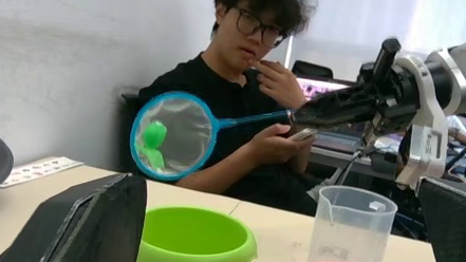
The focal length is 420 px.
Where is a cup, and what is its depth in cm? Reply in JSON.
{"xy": [369, 218], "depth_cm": 34.7}
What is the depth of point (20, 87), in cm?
65.5
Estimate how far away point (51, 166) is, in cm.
70.0
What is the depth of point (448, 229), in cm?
8.4
